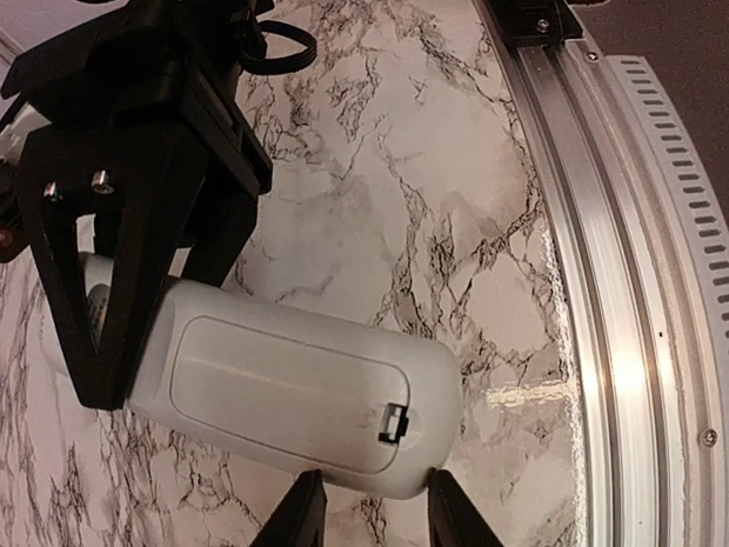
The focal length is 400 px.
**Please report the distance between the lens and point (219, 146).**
10.9cm

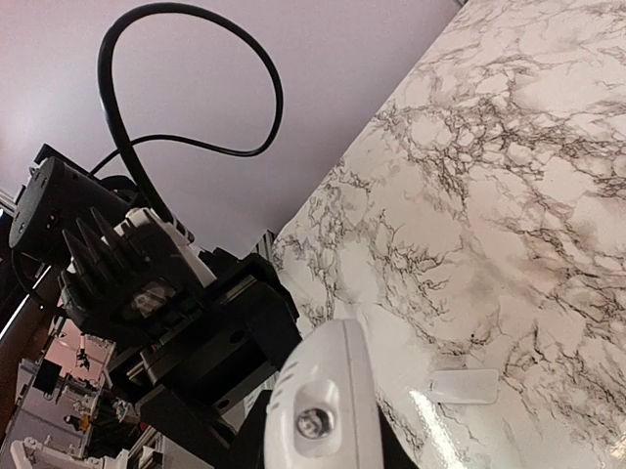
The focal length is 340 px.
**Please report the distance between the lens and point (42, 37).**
48.2cm

